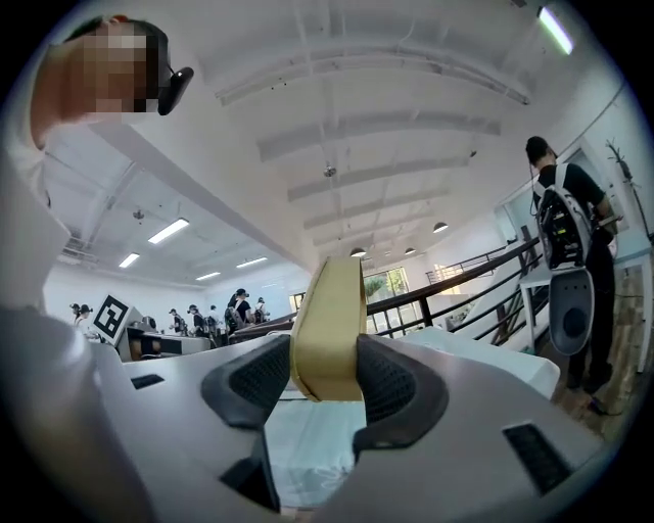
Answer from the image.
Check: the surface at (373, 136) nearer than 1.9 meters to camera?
no

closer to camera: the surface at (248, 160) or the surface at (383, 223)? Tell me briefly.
The closer one is the surface at (248, 160).

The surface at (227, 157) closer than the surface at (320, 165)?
yes

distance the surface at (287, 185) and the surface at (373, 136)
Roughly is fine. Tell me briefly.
I get 2.1 meters.

